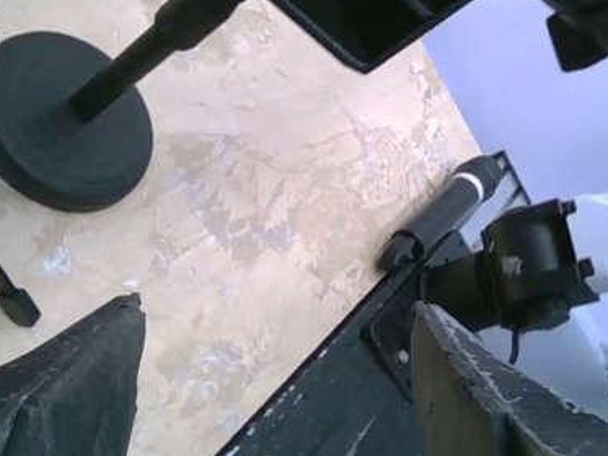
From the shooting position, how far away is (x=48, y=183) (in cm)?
37.1

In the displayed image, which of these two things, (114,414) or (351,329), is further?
(351,329)

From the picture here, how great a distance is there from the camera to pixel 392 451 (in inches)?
19.85

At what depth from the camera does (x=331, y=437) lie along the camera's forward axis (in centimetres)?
47.1

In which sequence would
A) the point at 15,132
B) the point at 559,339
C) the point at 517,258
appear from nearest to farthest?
the point at 15,132
the point at 517,258
the point at 559,339

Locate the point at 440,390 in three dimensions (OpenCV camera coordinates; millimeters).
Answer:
(21, 25, 110)

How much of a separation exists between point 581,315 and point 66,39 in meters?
0.672

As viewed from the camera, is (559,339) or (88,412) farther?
(559,339)

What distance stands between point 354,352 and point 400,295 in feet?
0.256

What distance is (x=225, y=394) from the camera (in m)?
0.428

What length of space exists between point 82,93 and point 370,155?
1.026ft

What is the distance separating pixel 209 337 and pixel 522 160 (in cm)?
52.7

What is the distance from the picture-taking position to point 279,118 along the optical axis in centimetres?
55.8

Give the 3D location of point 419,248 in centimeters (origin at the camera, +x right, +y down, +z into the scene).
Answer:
(9.8, 1.7, 59.4)

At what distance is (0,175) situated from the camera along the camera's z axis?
36.8cm

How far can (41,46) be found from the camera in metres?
0.397

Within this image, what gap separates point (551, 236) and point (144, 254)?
29.0cm

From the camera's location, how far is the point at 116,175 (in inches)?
15.85

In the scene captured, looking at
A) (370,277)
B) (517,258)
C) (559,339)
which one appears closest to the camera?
(517,258)

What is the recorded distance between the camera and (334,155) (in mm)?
596

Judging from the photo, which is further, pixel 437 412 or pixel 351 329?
pixel 351 329

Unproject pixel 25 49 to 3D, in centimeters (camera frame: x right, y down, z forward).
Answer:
(-15.5, -10.0, 38.8)

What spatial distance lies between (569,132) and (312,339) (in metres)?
0.450
